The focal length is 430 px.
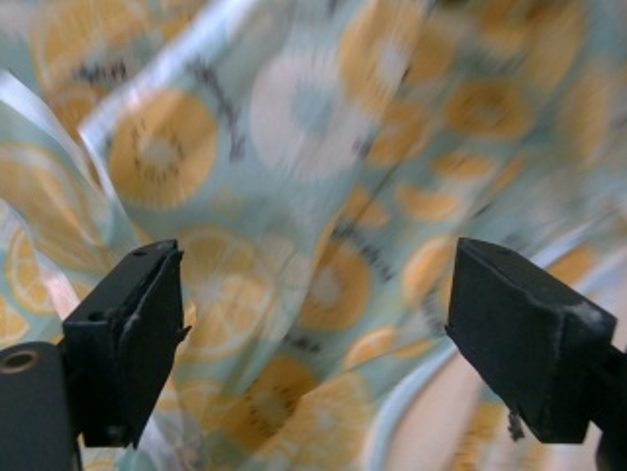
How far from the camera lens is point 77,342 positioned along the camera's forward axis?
0.06 meters

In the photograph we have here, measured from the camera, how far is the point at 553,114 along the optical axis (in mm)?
263

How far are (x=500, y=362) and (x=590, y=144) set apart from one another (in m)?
0.23

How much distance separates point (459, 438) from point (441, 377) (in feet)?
0.09

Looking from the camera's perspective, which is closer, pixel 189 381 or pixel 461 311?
pixel 461 311

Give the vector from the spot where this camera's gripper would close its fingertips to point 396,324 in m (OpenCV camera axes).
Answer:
(0.039, 0.036, 0.099)

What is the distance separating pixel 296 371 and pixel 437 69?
200mm

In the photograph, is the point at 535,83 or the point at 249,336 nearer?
the point at 249,336

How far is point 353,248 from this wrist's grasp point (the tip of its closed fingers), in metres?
0.12

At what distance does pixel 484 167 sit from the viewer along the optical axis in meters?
0.25

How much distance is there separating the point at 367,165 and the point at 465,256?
0.17 metres

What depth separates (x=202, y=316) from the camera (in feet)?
0.62

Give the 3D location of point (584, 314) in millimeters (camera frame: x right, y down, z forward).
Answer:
(42, 12, 69)

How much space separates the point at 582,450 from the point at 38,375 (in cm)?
21.7

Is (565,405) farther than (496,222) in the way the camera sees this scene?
No

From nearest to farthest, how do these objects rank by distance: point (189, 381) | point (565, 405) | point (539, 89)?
point (565, 405) < point (189, 381) < point (539, 89)

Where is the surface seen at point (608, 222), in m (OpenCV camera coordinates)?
(0.156, -0.007, 0.235)

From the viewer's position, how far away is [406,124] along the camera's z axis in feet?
0.88

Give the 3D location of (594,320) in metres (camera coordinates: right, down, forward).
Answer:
(0.044, 0.013, 0.069)

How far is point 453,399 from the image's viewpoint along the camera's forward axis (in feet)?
0.65

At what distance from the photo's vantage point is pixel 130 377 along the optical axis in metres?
0.07

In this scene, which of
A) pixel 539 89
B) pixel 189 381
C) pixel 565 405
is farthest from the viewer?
pixel 539 89

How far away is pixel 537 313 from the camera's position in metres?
0.07

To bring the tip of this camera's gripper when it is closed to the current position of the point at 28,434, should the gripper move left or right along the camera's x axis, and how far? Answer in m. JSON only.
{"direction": "left", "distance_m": 0.035}

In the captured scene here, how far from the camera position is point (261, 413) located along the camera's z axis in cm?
19.9

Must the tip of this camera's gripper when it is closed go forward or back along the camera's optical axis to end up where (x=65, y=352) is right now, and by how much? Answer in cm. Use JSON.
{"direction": "back", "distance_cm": 4.9}

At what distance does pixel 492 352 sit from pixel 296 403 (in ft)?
0.43
